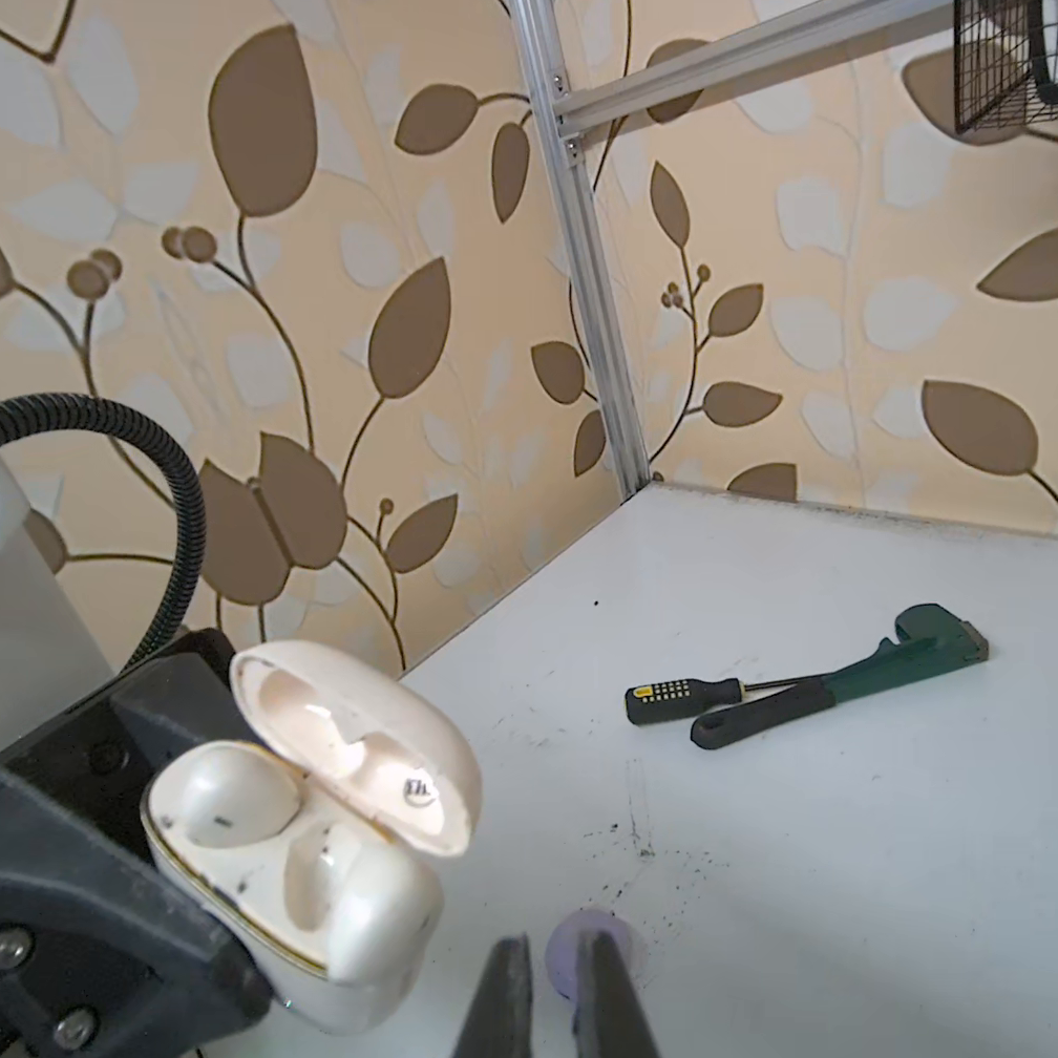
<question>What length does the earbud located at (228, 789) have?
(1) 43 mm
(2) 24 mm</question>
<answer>2</answer>
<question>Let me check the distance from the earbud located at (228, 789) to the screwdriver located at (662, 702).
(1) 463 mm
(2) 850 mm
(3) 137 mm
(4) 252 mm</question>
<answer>1</answer>
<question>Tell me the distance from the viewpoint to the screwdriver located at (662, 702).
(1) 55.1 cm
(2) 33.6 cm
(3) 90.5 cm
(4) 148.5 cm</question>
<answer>1</answer>
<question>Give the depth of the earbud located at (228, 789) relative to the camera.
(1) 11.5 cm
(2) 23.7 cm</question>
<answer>1</answer>
